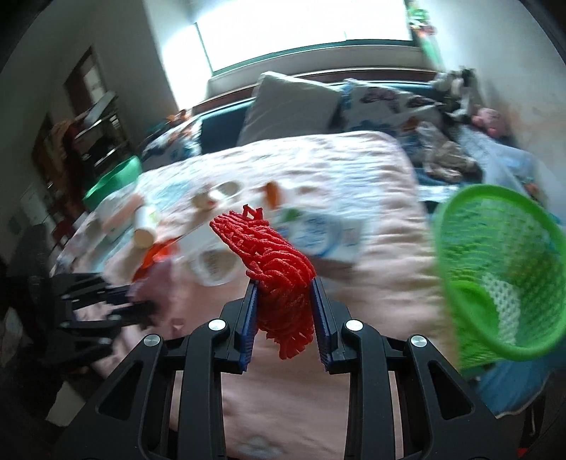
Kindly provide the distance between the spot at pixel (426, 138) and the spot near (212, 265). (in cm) around 108.4 centimeters
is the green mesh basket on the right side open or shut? open
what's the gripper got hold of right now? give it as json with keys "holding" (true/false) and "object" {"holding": true, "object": "crinkly red bundle"}
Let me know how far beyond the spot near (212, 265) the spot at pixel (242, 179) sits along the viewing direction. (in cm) around 22.5 centimeters
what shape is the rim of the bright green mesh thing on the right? its rim is round, like a big ring.
